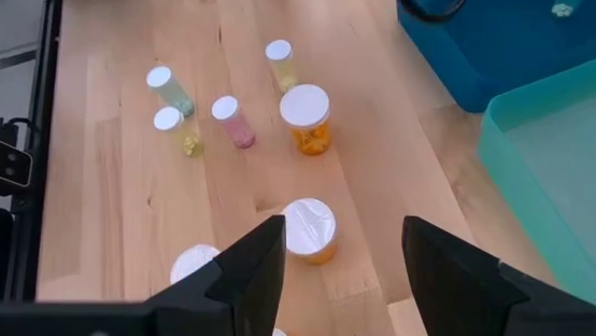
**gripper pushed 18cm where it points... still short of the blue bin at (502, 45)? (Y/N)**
Y

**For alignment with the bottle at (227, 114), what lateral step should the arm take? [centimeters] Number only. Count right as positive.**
-9.3

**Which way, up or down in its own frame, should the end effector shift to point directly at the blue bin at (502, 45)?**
up

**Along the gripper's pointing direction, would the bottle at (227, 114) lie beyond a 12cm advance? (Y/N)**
Y

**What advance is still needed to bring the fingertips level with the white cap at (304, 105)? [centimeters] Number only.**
22.4

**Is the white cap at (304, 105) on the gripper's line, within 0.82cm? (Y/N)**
N

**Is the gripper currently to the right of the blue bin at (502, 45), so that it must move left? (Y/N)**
N

